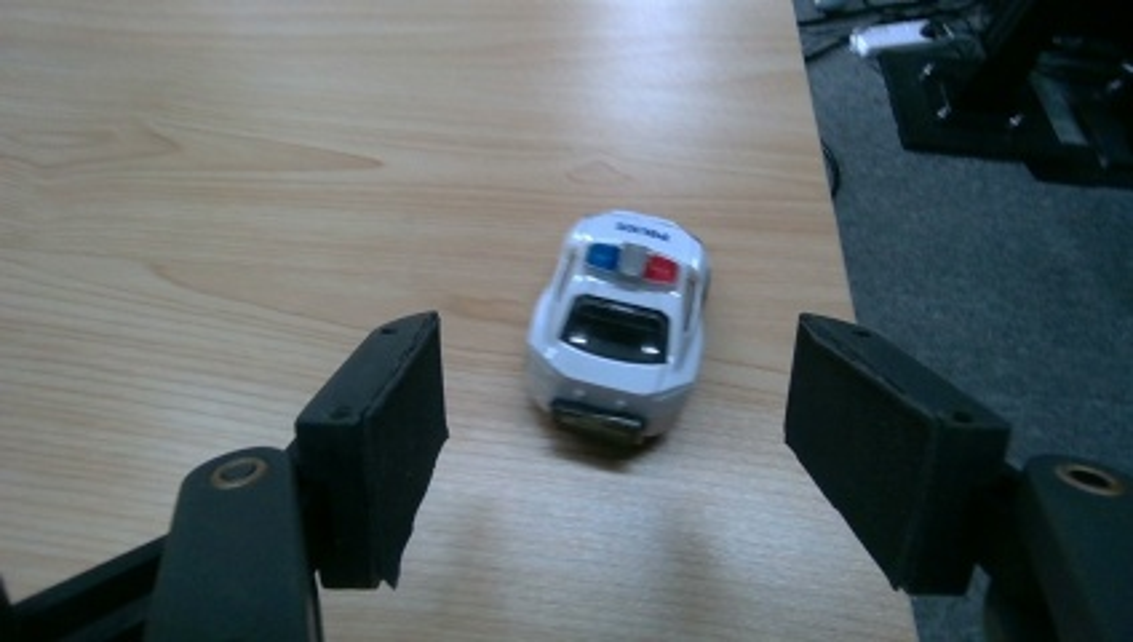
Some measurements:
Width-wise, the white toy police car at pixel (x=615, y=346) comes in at 4.0 cm.
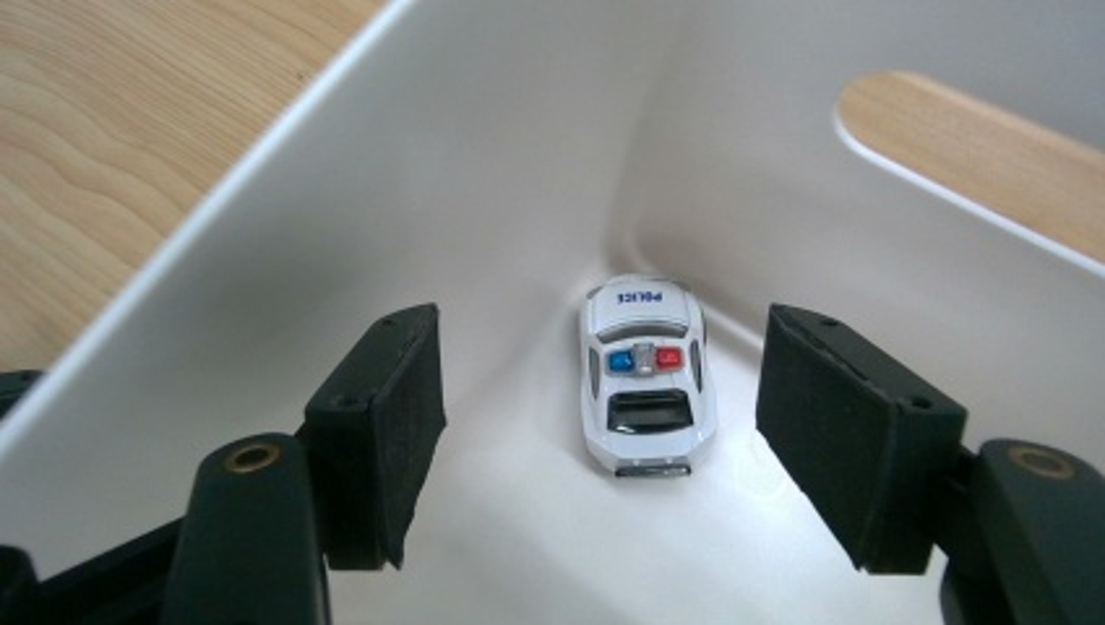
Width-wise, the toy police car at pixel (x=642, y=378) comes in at 3.7 cm.
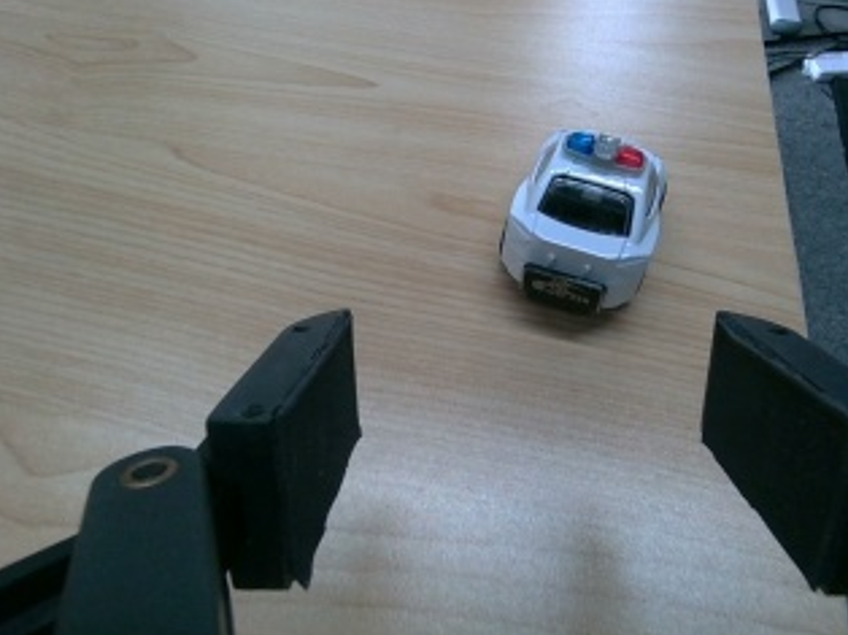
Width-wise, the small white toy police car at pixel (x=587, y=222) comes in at 3.9 cm.
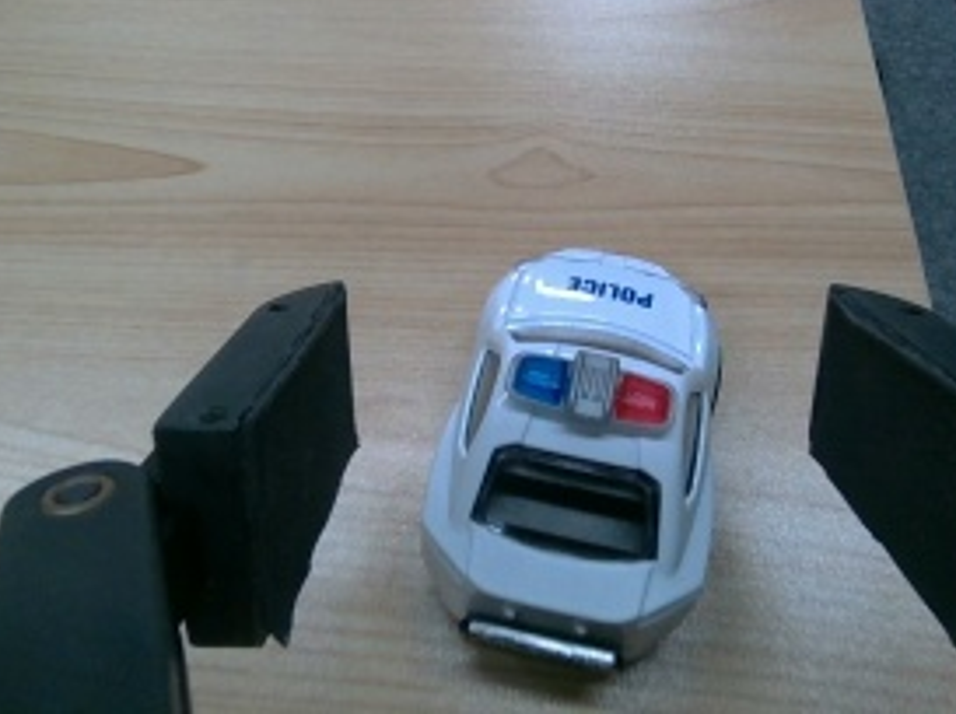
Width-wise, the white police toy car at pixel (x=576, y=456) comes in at 3.9 cm.
